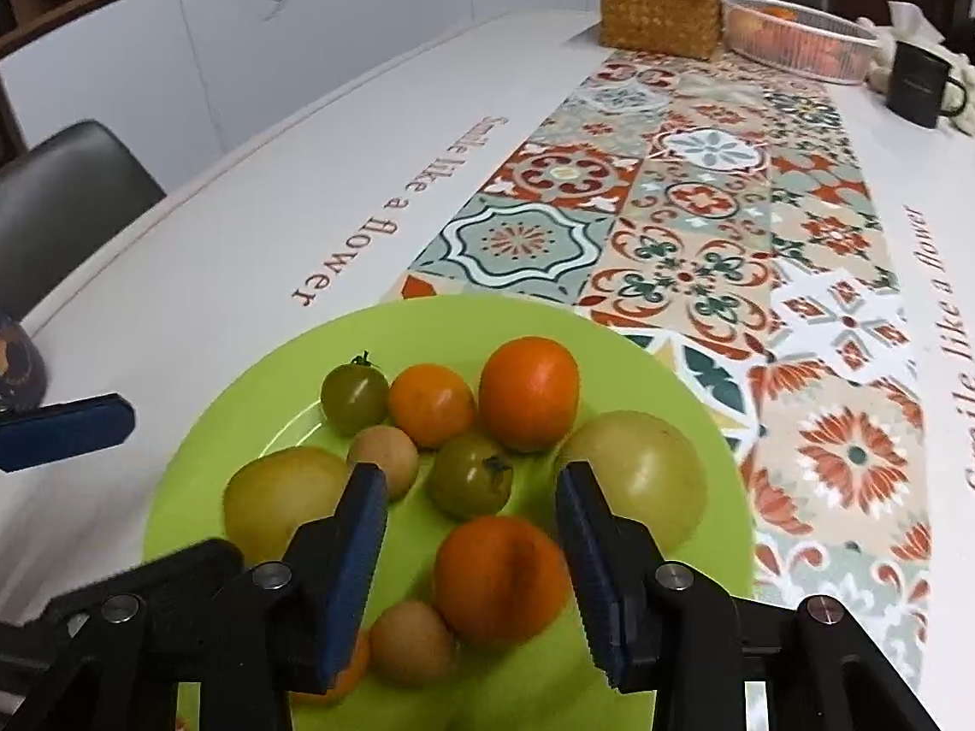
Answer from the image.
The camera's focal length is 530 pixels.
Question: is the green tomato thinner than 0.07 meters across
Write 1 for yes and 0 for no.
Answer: 1

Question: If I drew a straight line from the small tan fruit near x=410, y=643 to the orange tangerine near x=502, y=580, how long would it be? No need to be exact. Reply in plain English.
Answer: About 0.03 meters apart.

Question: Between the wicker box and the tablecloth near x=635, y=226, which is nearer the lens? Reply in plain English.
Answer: I'd say the tablecloth.

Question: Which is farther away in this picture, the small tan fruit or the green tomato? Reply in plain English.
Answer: I'd go with the green tomato.

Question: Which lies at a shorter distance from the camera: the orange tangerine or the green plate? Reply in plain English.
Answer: Pretty sure it's the orange tangerine.

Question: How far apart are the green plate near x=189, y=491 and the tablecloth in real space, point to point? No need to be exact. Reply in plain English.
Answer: About 0.28 meters apart.

